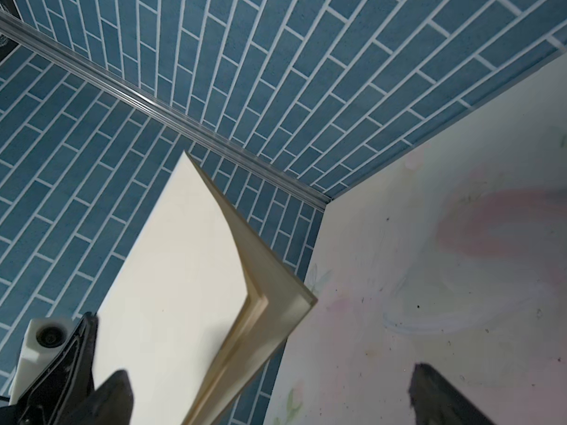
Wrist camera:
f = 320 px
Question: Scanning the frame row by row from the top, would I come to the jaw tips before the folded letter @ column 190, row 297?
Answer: no

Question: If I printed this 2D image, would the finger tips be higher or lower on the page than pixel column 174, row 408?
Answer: higher

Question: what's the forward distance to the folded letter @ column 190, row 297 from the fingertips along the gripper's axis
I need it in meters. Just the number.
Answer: 0.036

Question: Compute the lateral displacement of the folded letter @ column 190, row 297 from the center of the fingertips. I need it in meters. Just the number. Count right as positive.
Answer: -0.030

